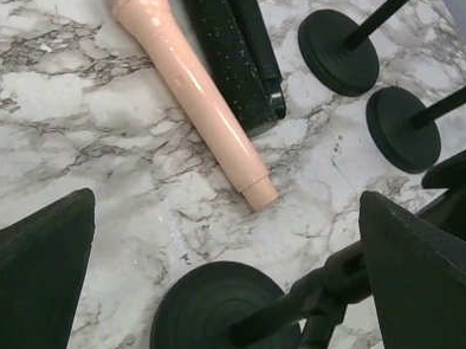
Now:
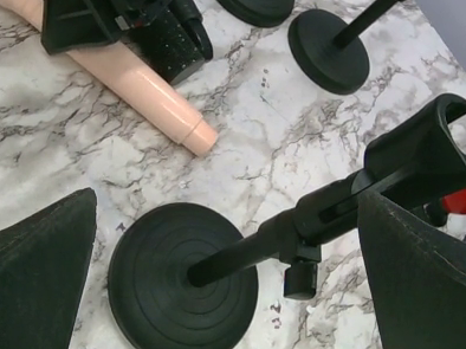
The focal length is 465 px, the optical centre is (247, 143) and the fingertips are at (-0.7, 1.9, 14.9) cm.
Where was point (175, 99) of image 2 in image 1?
[247, 149]
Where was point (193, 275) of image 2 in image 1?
[234, 333]
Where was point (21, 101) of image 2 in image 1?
[122, 125]
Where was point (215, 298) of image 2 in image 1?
out of view
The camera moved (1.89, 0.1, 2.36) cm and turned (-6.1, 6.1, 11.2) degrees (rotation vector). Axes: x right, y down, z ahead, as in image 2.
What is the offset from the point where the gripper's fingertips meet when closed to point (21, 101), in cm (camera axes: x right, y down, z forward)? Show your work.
Same point in image 1: (122, 125)
Lens distortion: small
Corrected for the turn = (122, 125) rotated by (6.1, -6.1, -11.2) degrees = (60, 105)
Shift in x = 60 - 21 = 39 px
Pixels from centre = 60 - 247 = -187 px
Depth = (focal length · move right - pixels from centre · move ahead) / shift = (465 · 1.89 - (-187) · 2.36) / 39 = (878.85 - (-441.32)) / 39 = 1320.17 / 39 = 33.9 cm
Right of the camera = (x - centre x) · depth / focal length = (21 - 247) · 33.9 / 465 = -16.5 cm
Down from the camera = (y - centre y) · depth / focal length = (101 - 143) · 33.9 / 465 = -3.1 cm
Offset = (right, down, depth) - fingertips = (-16.5, -3.1, 33.9) - (-0.7, 1.9, 14.9) = (-15.8, -5.0, 19.0) cm
Between the fingers? no
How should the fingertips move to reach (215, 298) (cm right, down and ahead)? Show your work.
Same point in image 1: out of view, so can't triangulate
Depth by eye ≈ 32.2 cm
Right of the camera = (x - centre x) · depth / focal length = (215 - 247) · 32.2 / 465 = -2.2 cm
Down from the camera = (y - centre y) · depth / focal length = (298 - 143) · 32.2 / 465 = 10.7 cm
Offset = (right, down, depth) - fingertips = (-2.2, 10.7, 32.2) - (-0.7, 1.9, 14.9) = (-1.5, 8.8, 17.3) cm
Between the fingers? no
